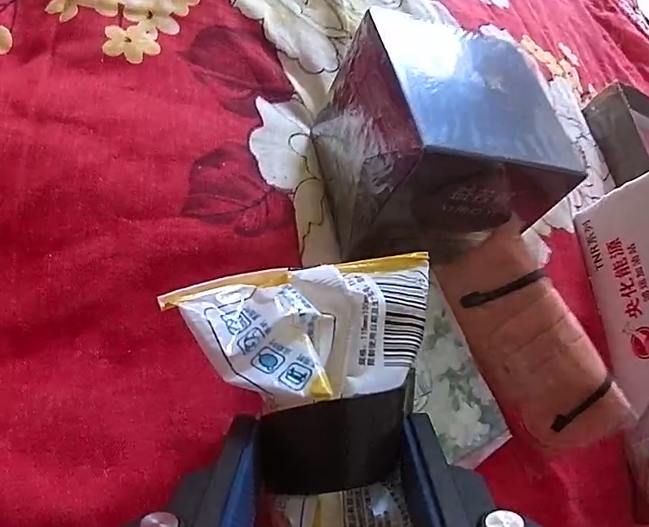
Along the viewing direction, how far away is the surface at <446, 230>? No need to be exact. 0.18 meters
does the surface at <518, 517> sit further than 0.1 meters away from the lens nope
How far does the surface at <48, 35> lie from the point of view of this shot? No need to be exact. 0.17 meters
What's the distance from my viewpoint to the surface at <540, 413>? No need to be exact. 0.17 meters
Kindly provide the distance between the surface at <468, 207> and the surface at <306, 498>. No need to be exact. 0.11 meters
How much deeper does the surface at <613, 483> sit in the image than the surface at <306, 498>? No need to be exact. 0.10 meters
